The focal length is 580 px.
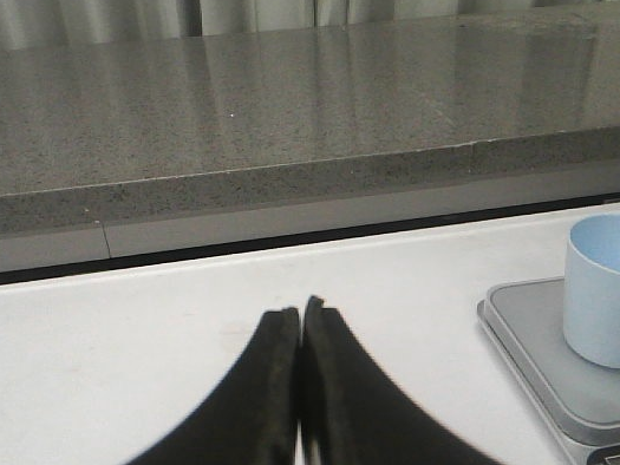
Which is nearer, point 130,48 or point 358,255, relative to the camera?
point 358,255

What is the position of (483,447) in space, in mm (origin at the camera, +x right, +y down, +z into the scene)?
(113, 140, 388)

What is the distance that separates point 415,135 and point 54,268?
38.9 cm

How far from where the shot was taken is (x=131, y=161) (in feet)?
1.88

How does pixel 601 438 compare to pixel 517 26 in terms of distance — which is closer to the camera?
pixel 601 438

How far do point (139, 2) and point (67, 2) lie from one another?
12.5 centimetres

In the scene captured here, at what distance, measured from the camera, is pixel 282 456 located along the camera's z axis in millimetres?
73

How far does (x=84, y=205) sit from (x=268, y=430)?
0.51 metres

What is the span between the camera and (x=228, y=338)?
1.599ft

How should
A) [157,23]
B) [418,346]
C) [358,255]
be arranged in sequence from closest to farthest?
[418,346]
[358,255]
[157,23]

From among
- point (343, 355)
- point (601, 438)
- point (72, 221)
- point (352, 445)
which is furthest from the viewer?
point (72, 221)

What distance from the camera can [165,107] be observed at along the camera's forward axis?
28.10 inches

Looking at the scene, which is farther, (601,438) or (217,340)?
(217,340)

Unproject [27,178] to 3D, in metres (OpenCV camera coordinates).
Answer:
(-0.268, -0.051, 0.548)

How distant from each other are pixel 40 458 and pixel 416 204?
414 millimetres

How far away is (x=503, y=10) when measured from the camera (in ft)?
3.92

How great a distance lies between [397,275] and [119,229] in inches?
10.76

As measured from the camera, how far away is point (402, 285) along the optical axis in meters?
0.54

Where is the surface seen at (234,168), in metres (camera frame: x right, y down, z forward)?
(-0.072, -0.062, 0.551)

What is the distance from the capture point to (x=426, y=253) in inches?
23.16

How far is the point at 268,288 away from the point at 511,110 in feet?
1.14

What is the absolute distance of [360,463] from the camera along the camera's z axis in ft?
0.21

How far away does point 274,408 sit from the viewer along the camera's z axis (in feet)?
0.26
